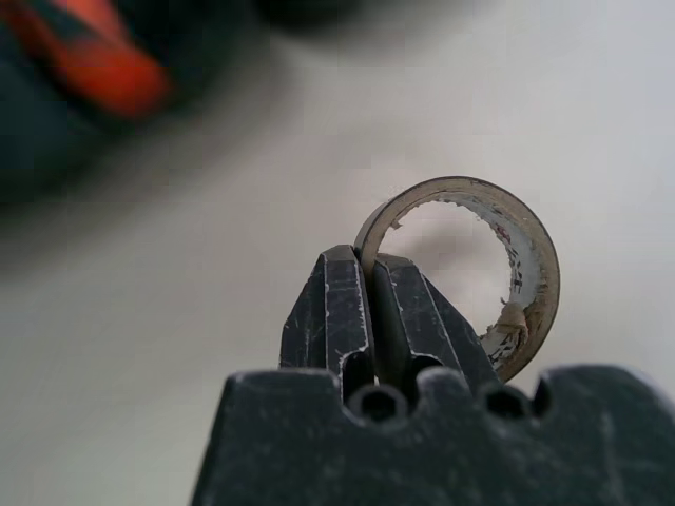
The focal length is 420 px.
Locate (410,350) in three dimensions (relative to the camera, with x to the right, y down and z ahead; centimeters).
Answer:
(1.2, 1.5, 6.4)

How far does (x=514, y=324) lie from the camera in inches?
4.21

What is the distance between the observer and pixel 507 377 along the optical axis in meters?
0.102

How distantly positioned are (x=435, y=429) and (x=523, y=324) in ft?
0.206

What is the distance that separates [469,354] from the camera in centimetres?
6.5

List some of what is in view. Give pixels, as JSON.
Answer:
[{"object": "tape roll", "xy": [474, 269]}]

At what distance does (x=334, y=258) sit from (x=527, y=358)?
0.054 meters

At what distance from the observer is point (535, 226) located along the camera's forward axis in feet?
0.345

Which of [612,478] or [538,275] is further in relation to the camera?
[538,275]

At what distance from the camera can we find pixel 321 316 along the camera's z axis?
2.80 inches

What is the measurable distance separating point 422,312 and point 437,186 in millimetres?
45

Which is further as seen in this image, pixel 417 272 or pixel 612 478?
pixel 417 272

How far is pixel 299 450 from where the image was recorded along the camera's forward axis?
0.049 metres

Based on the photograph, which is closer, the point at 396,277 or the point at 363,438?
the point at 363,438

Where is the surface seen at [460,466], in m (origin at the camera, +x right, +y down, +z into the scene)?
(0.015, 0.025, 0.049)

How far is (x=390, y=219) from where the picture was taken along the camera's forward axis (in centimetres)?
10.7

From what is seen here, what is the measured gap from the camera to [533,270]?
0.359 feet
